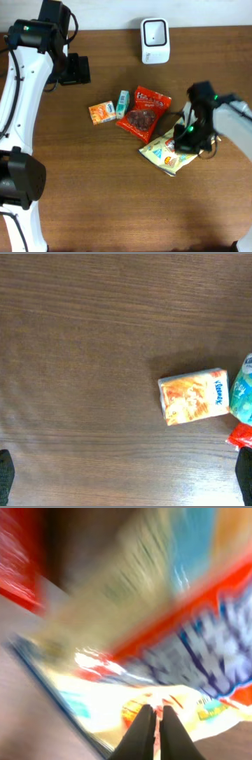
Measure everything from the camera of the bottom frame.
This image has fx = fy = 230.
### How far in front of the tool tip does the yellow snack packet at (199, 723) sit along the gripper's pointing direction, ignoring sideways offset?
That'd be 1.6 inches.

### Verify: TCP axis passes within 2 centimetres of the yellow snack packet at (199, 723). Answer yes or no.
No.

